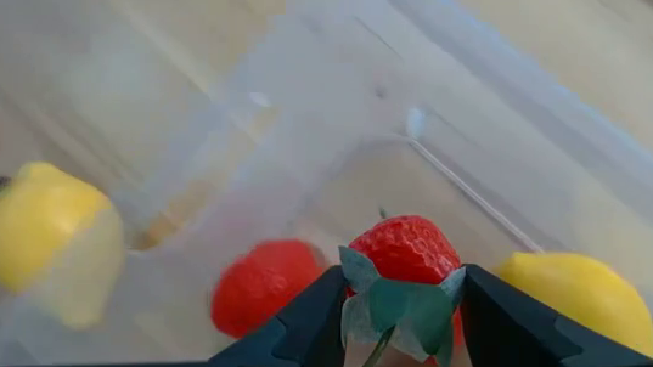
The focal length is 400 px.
Q: At a 0.05 m opening, is the red strawberry @ <405, 244> narrow enough for the gripper fingers? Answer yes or no.
A: yes
Q: Compared with the lemon @ <567, 280>, is the red strawberry @ <405, 244> on the right or the left in the picture?
A: left
